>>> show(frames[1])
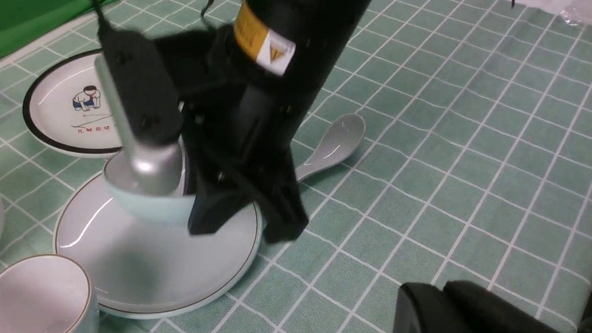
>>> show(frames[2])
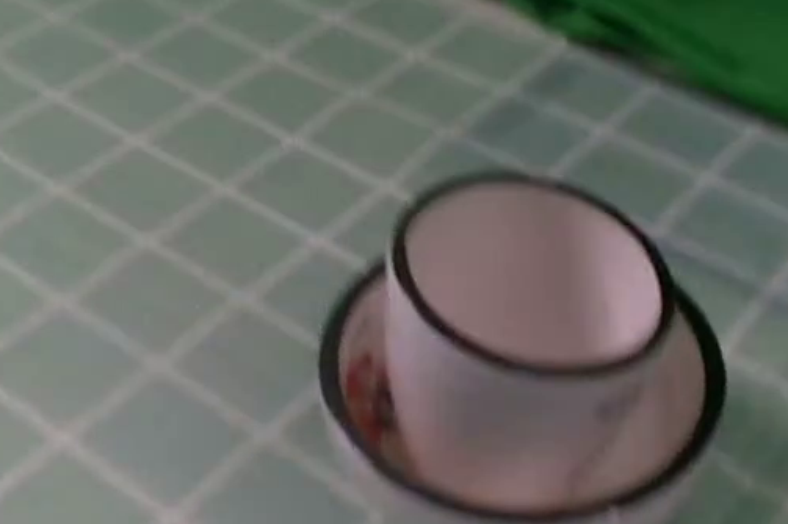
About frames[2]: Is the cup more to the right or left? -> right
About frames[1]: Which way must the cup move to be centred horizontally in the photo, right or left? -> right
